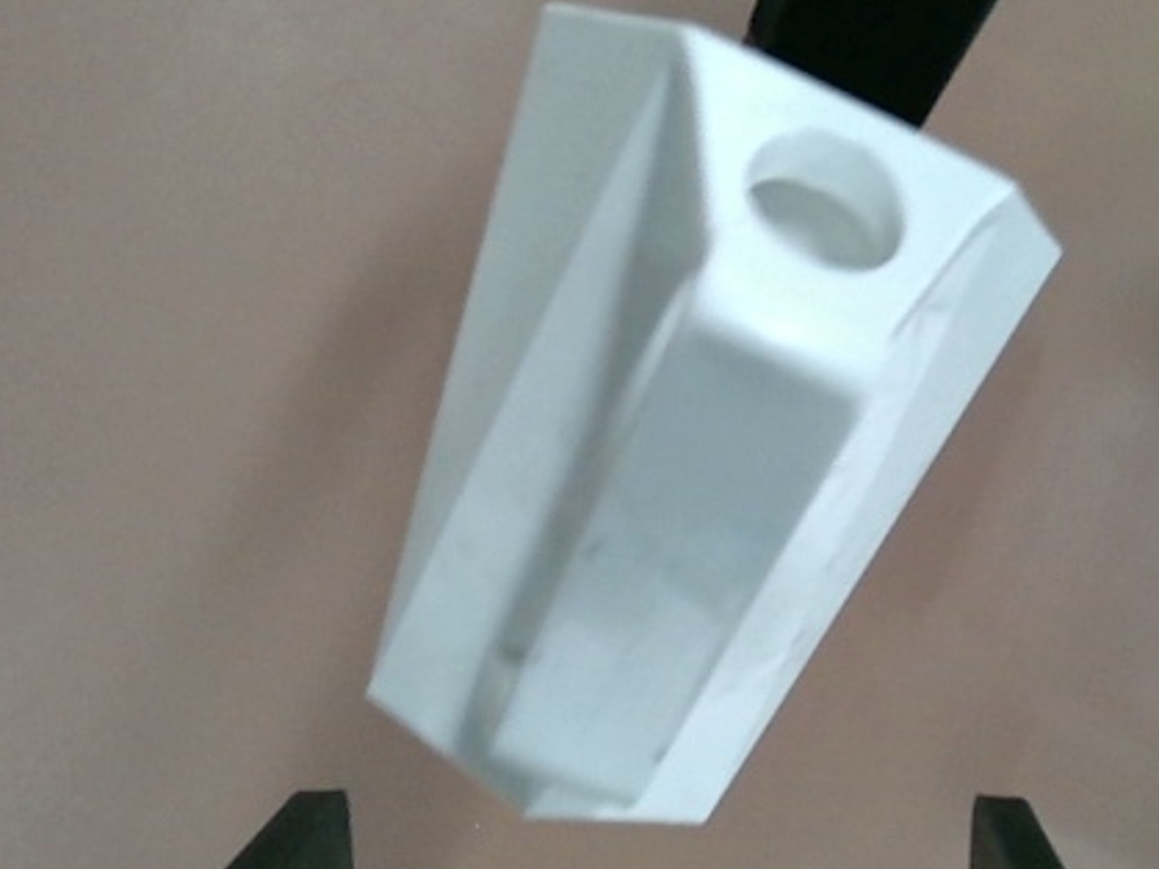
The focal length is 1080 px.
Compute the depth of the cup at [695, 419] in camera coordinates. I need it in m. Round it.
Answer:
0.17 m
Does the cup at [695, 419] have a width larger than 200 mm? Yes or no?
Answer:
No
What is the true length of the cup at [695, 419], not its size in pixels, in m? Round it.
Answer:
0.14 m
